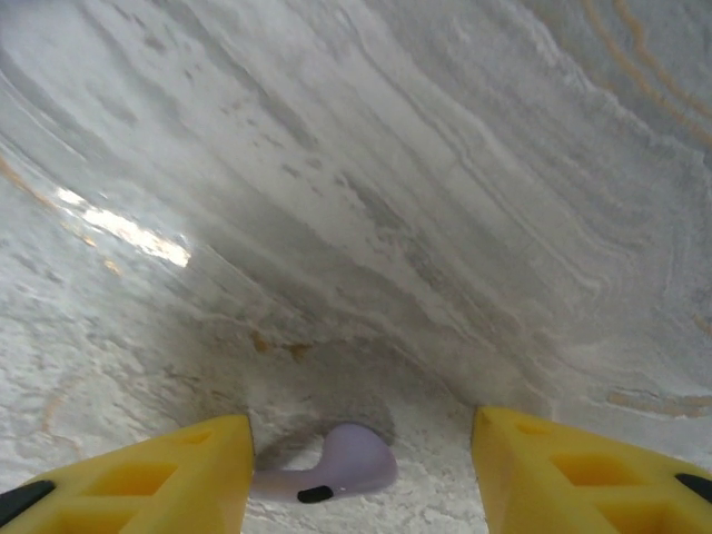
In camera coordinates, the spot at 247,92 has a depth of 0.069 metres.
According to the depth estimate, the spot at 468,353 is 0.086 metres from the camera.
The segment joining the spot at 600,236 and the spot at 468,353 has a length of 0.032 metres.
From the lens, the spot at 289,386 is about 0.089 metres away.
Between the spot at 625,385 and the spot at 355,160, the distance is 0.072 metres.
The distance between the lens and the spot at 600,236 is 0.077 metres.
